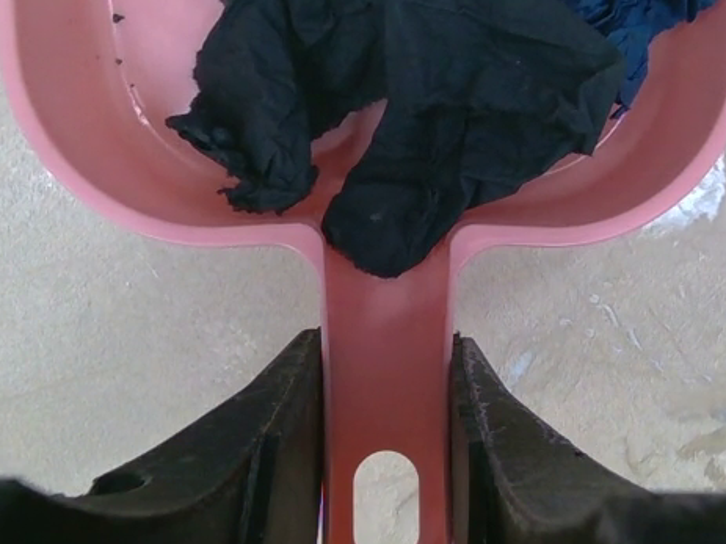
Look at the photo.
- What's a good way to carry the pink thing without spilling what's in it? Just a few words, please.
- Hold the handle, keep it level.
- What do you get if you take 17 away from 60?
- Taking 17 away from 60 leaves 43.
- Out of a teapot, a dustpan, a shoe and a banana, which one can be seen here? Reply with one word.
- Dustpan
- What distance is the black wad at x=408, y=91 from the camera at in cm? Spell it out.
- Thirteen centimetres
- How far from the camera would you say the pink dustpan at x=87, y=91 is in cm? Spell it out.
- Fourteen centimetres
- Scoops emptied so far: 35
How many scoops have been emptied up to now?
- So far, 35 scoops have been emptied.
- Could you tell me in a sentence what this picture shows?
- A dark gripper is at the handle of a pink scoop that holds crumpled black and dark blue material, above a pale, worn floor.
